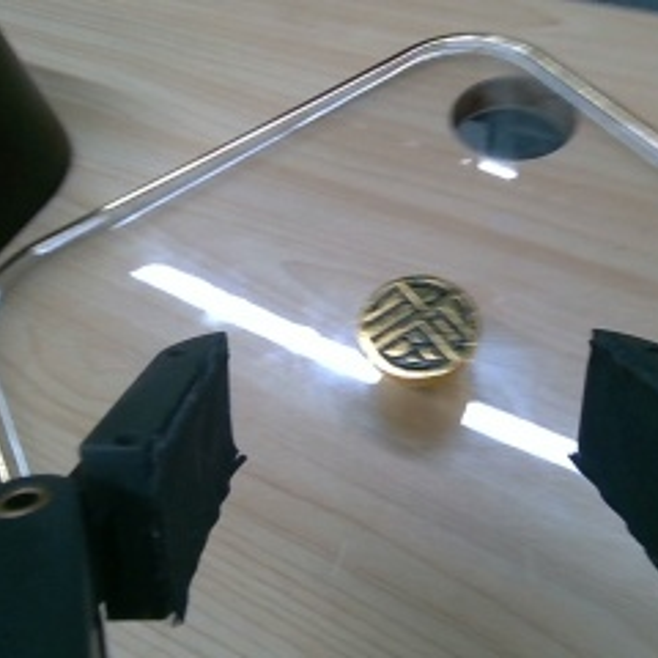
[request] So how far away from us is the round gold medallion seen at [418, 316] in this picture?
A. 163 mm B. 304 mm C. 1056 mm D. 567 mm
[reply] A. 163 mm
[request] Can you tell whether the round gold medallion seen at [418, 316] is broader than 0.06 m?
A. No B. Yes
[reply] A. No
